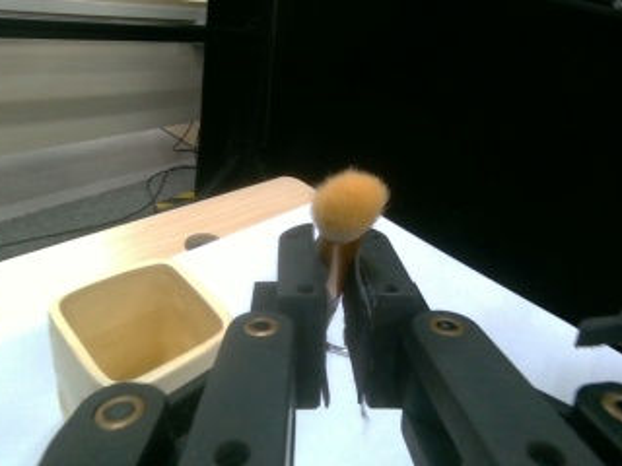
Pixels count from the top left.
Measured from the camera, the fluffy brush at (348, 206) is 0.08 m away.
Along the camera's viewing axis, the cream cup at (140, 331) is 0.29 m out.
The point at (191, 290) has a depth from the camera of 0.26 m.
